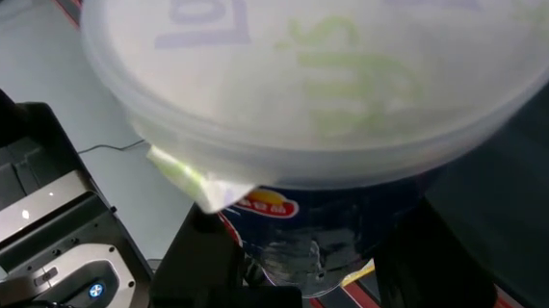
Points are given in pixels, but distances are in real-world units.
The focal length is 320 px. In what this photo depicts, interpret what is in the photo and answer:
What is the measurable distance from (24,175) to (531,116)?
657mm

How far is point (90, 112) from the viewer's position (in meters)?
1.666

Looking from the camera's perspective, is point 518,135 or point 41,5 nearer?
point 518,135

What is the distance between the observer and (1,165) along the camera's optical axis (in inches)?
19.32

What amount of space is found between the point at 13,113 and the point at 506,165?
662mm

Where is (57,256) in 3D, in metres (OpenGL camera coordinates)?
(-0.296, -0.140, -0.433)

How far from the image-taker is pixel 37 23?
2113mm

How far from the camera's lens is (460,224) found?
253 mm

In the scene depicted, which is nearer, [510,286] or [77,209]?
[510,286]

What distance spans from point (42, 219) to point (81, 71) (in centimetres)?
167.9

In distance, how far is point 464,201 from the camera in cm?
26.3

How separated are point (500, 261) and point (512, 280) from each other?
0.046 ft

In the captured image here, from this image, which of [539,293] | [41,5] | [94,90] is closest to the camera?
[539,293]

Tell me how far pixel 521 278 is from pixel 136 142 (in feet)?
5.084

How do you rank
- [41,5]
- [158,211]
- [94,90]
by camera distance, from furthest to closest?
[41,5], [94,90], [158,211]

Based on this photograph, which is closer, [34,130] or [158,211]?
[34,130]

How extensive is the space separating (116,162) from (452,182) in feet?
5.094

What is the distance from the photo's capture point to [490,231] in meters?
0.248

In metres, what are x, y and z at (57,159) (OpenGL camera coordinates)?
(-0.345, -0.008, -0.503)

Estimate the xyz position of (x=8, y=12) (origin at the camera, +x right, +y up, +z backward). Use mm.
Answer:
(-1882, 1000, -2236)

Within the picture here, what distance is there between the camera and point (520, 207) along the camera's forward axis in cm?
25.6

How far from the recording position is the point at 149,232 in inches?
52.39

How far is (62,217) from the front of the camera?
0.448m
